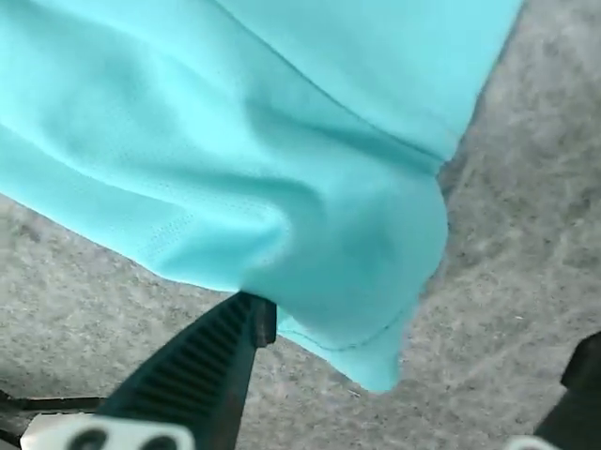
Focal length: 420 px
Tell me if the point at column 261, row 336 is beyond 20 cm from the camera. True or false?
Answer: False.
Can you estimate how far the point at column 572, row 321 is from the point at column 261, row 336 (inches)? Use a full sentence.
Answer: In the real scene, the point at column 261, row 336 and the point at column 572, row 321 are separated by 5.3 in, point to point.
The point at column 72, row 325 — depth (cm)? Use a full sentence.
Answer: The point at column 72, row 325 lies at roughly 20.9 cm from the camera.
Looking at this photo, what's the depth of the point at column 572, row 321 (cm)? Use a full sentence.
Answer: The camera sees the point at column 572, row 321 at a depth of 17.4 cm.
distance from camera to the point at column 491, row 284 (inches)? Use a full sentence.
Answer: The z-distance from the camera to the point at column 491, row 284 is 6.6 in.
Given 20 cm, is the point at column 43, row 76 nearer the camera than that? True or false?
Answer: True.
